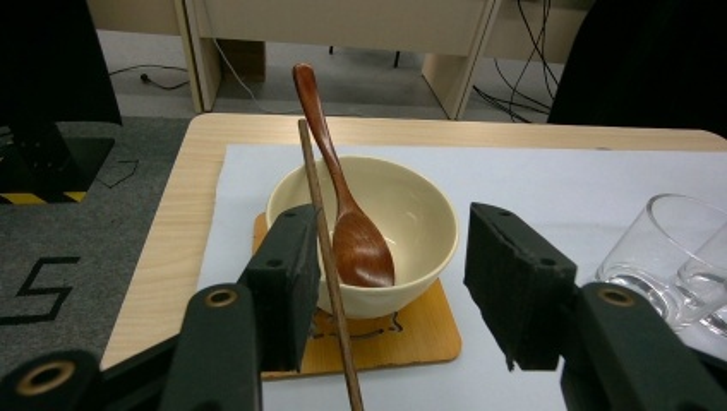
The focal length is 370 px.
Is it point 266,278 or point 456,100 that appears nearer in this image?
point 266,278

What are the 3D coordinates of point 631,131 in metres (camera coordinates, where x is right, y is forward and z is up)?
(0.418, 0.572, 0.117)

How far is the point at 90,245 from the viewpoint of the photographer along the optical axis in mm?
1056

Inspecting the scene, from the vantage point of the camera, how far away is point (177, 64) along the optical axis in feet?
6.465

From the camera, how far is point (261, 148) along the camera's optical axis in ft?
1.289

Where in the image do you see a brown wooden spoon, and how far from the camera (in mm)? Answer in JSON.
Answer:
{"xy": [355, 245], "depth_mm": 247}

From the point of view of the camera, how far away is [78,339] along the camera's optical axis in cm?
85.9

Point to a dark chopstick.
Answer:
[321,232]

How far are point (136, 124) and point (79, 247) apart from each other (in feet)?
2.206

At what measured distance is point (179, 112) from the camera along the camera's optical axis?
1.630m

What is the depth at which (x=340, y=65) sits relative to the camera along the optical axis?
2.219m

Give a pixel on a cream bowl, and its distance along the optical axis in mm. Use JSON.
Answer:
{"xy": [412, 213], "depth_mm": 280}

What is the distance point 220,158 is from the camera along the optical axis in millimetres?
401

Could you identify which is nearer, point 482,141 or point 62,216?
point 482,141

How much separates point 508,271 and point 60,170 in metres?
1.563

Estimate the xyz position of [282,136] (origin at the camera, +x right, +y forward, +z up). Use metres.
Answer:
(-0.096, 0.447, 0.084)

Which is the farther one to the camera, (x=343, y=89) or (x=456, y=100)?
(x=343, y=89)

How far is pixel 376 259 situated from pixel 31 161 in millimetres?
1457

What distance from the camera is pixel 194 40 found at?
4.738 ft

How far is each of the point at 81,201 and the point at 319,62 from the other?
149.1cm
